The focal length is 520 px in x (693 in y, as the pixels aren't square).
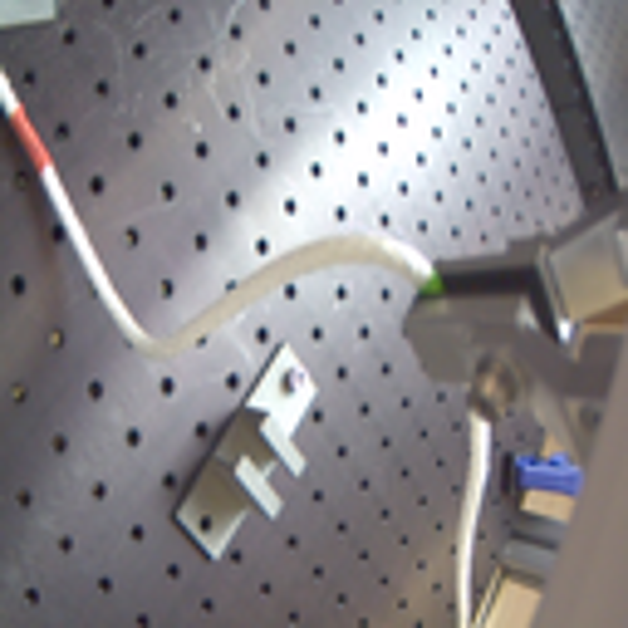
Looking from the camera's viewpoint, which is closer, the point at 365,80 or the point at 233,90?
the point at 233,90

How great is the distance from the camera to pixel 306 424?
28.4 centimetres

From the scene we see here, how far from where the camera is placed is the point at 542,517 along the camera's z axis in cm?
40.7

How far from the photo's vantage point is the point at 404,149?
32.9 centimetres

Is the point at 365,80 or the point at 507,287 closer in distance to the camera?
the point at 507,287

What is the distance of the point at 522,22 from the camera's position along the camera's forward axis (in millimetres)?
599

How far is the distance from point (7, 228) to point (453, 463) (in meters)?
0.30

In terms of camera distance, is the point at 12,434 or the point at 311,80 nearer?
the point at 12,434

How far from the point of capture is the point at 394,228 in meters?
0.32

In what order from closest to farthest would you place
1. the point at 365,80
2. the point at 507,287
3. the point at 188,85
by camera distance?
the point at 507,287 → the point at 188,85 → the point at 365,80

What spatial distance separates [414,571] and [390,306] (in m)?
0.14

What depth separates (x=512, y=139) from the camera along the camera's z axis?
40.7 cm

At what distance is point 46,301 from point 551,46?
630 mm

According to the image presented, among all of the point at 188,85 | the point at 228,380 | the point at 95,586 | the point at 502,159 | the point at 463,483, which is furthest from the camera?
the point at 502,159

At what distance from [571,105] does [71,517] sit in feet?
2.18

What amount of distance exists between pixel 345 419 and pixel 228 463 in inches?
3.42

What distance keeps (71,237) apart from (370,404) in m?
0.19

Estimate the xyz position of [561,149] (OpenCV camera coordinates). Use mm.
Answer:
(240, -125, 462)

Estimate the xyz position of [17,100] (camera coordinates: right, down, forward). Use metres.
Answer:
(-0.131, -0.071, 0.192)

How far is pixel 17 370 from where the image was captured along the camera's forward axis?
0.20 m

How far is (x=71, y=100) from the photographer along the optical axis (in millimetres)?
207

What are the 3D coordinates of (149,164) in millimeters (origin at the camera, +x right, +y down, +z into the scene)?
(-79, -54, 230)

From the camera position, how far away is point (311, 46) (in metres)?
0.28
